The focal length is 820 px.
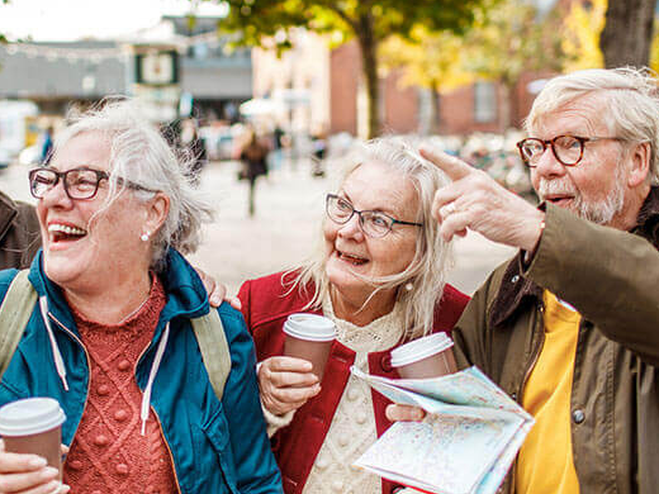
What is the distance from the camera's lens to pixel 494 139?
24305 millimetres

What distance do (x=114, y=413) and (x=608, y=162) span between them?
1311 mm

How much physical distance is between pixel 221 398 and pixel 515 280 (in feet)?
2.65

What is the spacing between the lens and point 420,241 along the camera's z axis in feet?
7.61

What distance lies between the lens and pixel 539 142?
2.12 metres

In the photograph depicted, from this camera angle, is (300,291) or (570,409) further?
(300,291)

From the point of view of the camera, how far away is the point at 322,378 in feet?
7.12

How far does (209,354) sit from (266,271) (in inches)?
307

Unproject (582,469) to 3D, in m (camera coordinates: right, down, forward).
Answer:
(0.57, 0.50, 1.90)

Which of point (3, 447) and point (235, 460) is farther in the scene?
point (235, 460)

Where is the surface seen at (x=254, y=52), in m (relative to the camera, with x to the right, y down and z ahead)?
(-5.86, -15.11, 63.07)

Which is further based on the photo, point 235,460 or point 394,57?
point 394,57

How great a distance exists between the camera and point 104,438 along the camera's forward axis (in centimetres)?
177

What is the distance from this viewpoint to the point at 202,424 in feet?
6.03

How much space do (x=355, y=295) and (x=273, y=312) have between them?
0.87 ft

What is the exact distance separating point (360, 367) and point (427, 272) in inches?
12.8

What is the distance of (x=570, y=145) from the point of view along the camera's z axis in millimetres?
2065

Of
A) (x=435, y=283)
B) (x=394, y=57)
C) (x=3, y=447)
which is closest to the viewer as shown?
(x=3, y=447)

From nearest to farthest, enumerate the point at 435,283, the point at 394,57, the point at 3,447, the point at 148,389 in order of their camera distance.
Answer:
the point at 3,447
the point at 148,389
the point at 435,283
the point at 394,57

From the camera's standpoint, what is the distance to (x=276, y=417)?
207 cm

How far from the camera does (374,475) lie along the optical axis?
2230mm

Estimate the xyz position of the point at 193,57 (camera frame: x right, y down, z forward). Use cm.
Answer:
(-999, -1388, 5928)

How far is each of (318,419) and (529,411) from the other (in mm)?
550
